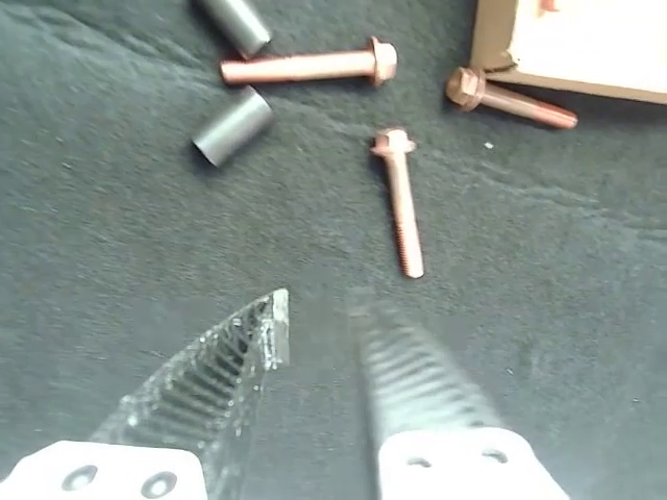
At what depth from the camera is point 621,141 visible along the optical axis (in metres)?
0.242

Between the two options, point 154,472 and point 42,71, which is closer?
point 154,472

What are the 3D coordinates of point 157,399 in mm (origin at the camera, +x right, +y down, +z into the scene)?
(-30, 29, 87)

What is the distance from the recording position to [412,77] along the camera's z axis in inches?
8.26

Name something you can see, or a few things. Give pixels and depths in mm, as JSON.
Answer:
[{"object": "cardboard box", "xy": [492, 43], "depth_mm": 206}]

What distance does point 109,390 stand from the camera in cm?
21.0

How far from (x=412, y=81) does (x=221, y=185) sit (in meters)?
0.095

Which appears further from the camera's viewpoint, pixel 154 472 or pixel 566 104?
pixel 566 104

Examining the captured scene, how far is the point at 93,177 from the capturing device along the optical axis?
189 millimetres

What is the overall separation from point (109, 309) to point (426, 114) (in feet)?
0.535

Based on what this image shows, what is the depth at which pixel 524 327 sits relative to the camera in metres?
0.255

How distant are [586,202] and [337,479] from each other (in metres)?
0.193

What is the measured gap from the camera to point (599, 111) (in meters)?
0.236

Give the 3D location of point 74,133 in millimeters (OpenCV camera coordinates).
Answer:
(-97, -42, 185)

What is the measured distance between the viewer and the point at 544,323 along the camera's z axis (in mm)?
257

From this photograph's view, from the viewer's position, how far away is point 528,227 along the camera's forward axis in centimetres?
24.2

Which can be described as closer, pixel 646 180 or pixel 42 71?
pixel 42 71

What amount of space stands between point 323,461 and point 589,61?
0.232 m
